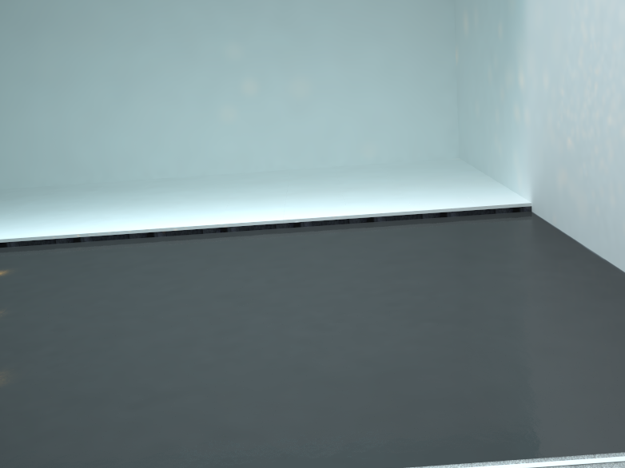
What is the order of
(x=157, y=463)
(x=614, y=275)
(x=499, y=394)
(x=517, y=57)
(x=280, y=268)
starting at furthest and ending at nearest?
(x=517, y=57) → (x=280, y=268) → (x=614, y=275) → (x=499, y=394) → (x=157, y=463)

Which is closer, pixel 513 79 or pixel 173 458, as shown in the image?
pixel 173 458

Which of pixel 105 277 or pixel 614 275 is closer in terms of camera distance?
pixel 614 275

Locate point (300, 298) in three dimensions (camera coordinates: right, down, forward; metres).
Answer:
(-0.05, 0.30, 3.38)

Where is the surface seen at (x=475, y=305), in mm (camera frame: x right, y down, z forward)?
(716, 312, 3129)

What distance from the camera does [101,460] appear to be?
2111 mm

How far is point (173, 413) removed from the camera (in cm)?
236

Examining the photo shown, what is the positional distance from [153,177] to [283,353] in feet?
15.2

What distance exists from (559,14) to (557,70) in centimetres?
32

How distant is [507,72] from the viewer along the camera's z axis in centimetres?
510

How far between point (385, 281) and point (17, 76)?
4.91 meters

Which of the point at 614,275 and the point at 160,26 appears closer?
the point at 614,275

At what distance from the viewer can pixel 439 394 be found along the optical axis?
2.36 meters

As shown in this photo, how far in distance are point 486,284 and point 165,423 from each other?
1732mm

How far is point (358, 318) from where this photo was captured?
3078mm

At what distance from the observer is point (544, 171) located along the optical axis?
4.47m

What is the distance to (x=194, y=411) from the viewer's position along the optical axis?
2359 mm

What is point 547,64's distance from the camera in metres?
4.23

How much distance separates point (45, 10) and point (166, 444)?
18.6 feet

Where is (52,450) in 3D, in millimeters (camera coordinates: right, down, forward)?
(-780, 648, 2184)

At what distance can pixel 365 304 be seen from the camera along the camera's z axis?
3237mm

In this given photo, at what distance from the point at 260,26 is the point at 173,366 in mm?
4700

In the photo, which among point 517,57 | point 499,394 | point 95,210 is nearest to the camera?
point 499,394
